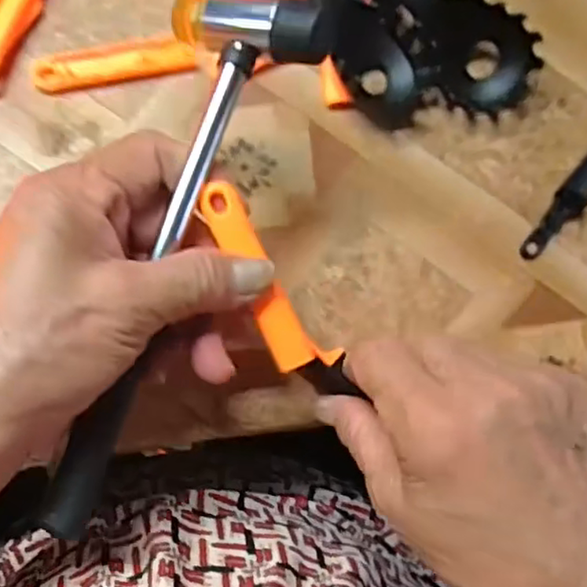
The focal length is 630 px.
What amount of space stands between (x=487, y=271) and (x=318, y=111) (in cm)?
10.9

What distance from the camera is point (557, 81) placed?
0.341 meters

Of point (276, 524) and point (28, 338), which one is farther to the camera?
point (276, 524)

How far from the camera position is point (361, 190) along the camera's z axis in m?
0.318

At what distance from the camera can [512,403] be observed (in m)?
0.224

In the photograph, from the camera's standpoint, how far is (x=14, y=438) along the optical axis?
18.6 cm

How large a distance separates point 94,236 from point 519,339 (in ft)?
0.682

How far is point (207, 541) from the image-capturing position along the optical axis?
0.288 m

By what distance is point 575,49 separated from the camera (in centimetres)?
34.7

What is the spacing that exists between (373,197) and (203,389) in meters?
0.120

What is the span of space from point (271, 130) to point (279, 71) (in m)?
0.026

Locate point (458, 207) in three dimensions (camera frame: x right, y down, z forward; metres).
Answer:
(0.073, -0.036, 0.326)

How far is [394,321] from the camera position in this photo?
12.22 inches

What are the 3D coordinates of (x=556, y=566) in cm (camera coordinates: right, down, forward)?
(8.7, 9.3, 21.5)

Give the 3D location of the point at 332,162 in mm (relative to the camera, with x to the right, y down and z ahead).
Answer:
(14, -58, 318)

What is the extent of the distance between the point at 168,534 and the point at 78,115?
0.202 meters

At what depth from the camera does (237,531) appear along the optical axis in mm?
300

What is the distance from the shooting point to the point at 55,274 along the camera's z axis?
0.636ft

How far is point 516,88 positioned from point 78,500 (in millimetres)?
265

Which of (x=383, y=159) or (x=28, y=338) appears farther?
(x=383, y=159)
